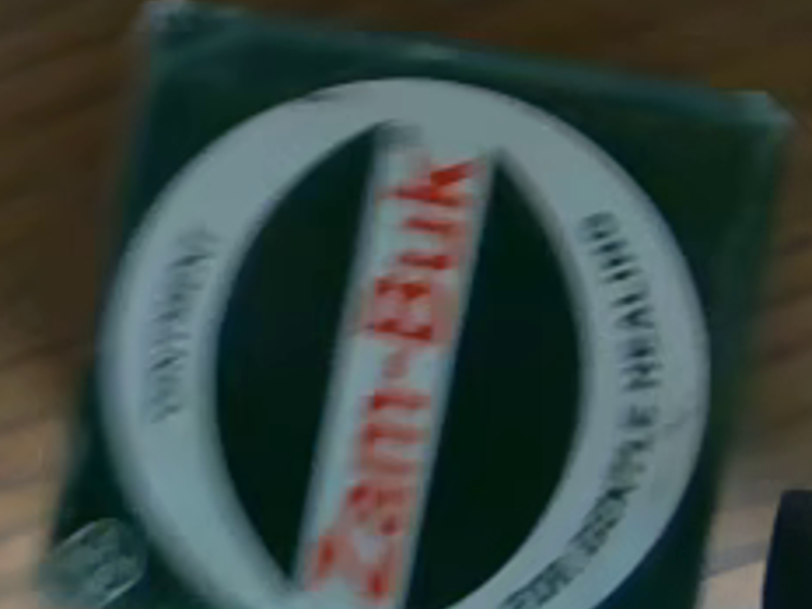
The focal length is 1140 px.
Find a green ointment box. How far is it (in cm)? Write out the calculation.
Location: (407, 418)
Edges: (99, 320), (726, 436)
Size in pixels = √((726 - 99)² + (436 - 320)²) = 638 px
Real size ≈ 5.8 cm
Depth = focal length × real size / size in pixels = 1140 × 5.8 / 638 = 10.4 cm
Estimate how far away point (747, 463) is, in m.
0.126
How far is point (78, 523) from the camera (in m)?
0.110
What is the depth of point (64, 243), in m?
0.139
